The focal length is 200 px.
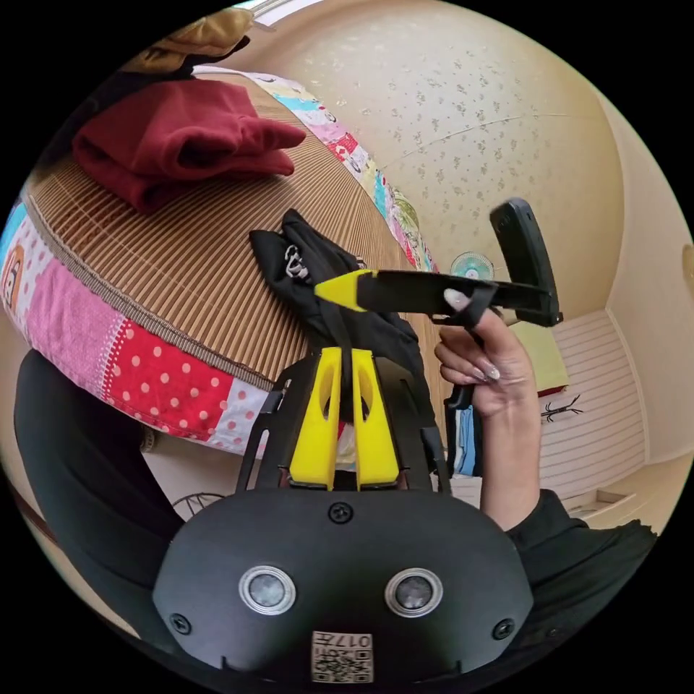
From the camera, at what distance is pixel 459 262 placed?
5.714 feet

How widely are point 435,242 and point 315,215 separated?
1.914 metres

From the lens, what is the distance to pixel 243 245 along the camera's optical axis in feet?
0.819

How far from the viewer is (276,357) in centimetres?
25.5

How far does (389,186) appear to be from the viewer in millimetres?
1378

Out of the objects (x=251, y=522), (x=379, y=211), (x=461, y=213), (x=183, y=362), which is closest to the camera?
(x=251, y=522)

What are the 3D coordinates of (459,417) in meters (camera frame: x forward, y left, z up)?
(0.905, -0.548, -0.311)

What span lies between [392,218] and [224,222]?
1249 millimetres

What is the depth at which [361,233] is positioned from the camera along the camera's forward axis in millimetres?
616

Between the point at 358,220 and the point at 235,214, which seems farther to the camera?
the point at 358,220

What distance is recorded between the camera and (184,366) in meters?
0.167

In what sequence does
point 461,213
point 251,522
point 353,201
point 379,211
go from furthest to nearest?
point 461,213 > point 379,211 > point 353,201 > point 251,522

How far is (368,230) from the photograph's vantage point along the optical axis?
0.679 metres

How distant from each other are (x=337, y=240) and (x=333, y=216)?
0.311 feet

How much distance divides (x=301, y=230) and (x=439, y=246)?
2.115 m

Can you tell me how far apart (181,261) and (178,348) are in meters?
0.106

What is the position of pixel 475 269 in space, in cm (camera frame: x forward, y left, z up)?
(166.4, -122.5, 83.6)

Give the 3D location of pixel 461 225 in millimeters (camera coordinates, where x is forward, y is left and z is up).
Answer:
(1615, -1120, 1290)

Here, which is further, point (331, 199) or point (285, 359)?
point (331, 199)

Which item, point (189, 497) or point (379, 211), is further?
point (379, 211)

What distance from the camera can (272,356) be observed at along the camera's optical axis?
25.0 cm

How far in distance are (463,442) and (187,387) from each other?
3.485ft

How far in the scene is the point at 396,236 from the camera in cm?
103.3
